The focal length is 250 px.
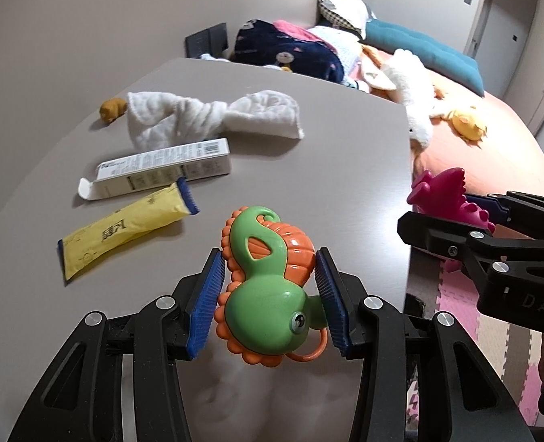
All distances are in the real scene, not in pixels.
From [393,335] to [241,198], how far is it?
18.9 cm

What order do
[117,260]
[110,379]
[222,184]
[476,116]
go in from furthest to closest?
[476,116] > [222,184] > [117,260] > [110,379]

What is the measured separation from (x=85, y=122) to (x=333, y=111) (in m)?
0.397

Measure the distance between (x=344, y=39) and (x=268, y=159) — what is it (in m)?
1.068

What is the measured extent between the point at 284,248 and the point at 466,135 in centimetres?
119.0

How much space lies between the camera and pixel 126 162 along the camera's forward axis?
21.6 centimetres

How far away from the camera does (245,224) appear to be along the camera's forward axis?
11.7cm

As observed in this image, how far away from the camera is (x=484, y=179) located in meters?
0.700

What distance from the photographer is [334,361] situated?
6.17 inches

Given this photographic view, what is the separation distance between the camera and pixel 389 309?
74 mm

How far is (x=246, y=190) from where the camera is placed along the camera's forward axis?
238 millimetres

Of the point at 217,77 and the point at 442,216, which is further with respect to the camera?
the point at 217,77

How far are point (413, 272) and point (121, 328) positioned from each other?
115.6 cm

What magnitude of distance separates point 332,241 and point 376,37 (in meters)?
1.851

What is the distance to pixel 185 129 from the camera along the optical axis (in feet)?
0.780

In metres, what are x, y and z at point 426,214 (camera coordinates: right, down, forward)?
(0.081, -0.002, 0.113)

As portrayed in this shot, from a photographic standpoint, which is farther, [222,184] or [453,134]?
[453,134]

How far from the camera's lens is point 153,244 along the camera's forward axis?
0.652 feet

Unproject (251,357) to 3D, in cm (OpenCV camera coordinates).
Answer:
(-0.8, 5.6, 9.1)

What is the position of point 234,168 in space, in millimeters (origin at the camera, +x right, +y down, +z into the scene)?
(-39, -54, 253)

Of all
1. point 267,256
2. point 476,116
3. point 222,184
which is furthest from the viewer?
point 476,116

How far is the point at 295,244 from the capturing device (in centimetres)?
11.5

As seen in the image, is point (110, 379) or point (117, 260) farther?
point (117, 260)
